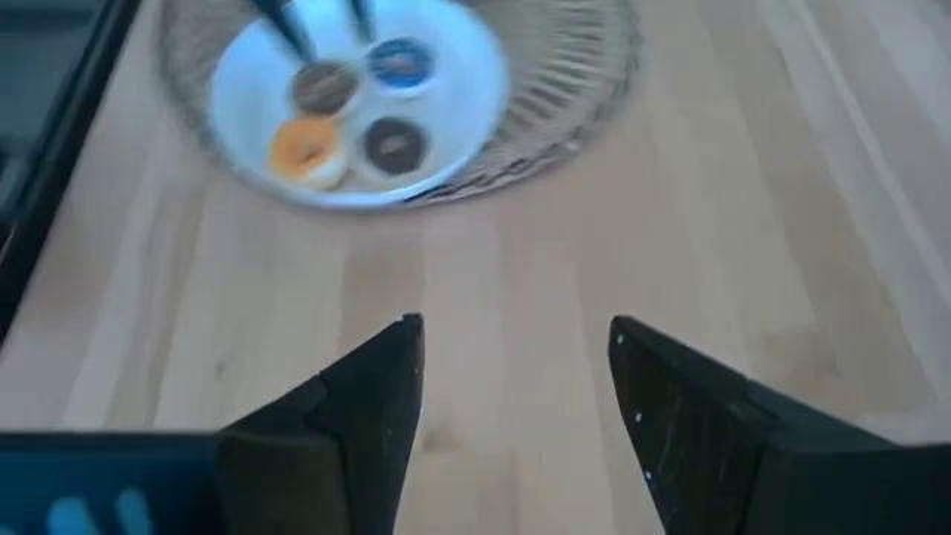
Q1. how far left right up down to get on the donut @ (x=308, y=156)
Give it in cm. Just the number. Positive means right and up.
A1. (-11.3, 1.5)

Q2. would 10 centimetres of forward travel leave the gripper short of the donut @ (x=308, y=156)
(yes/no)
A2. Yes.

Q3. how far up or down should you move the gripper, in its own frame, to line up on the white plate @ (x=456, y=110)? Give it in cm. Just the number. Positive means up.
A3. 3.9

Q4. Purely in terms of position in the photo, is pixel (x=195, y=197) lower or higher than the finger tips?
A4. Higher.

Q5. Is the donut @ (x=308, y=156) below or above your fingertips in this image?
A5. Above.

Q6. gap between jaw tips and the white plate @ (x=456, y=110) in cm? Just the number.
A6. 26.1

